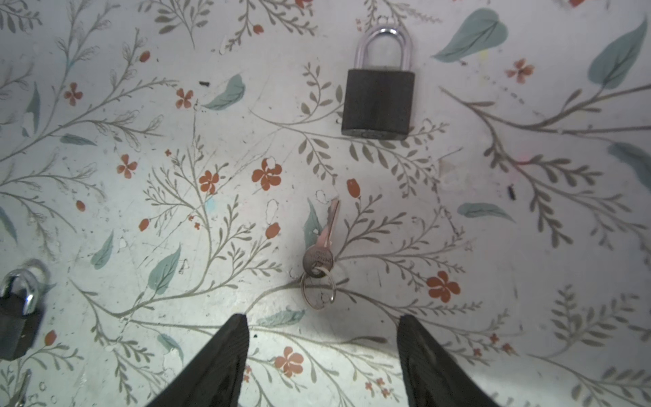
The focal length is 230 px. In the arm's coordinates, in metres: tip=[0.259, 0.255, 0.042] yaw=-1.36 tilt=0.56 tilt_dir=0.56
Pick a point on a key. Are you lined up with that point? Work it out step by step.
Key: at (322, 243)
Where the gripper would land: (331, 303)
Gap right in the picture ≈ -0.004 m
Gap up in the picture ≈ 0.029 m
Picture right, in the arm's axes = (cos(yaw), sin(yaw)) = (cos(-1.36), sin(-1.36)) = (0.209, -0.978)
Picture up, in the arm's axes = (-sin(yaw), cos(yaw)) = (0.978, 0.209)
Move = gap right × picture right + gap up × picture up = -0.004 × (0.209, -0.978) + 0.029 × (0.978, 0.209) = (0.028, 0.010) m
New position = tip + move = (0.259, 0.255) + (0.028, 0.010) = (0.287, 0.265) m
Distance to move = √(0.028² + 0.010²) = 0.030 m
Lined up (within 0.02 m)? 0.030 ≥ 0.02, so no
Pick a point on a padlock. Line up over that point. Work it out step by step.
Padlock: at (378, 102)
Where the gripper would land: (331, 303)
Gap right in the picture ≈ 0.026 m
Gap up in the picture ≈ 0.092 m
Picture right, in the arm's axes = (cos(yaw), sin(yaw)) = (cos(-1.36), sin(-1.36)) = (0.209, -0.978)
Picture up, in the arm's axes = (-sin(yaw), cos(yaw)) = (0.978, 0.209)
Move = gap right × picture right + gap up × picture up = 0.026 × (0.209, -0.978) + 0.092 × (0.978, 0.209) = (0.095, -0.006) m
New position = tip + move = (0.259, 0.255) + (0.095, -0.006) = (0.354, 0.249) m
Distance to move = √(0.095² + (-0.006)²) = 0.095 m
Lined up before moving (within 0.02 m)? 0.095 ≥ 0.02, so no
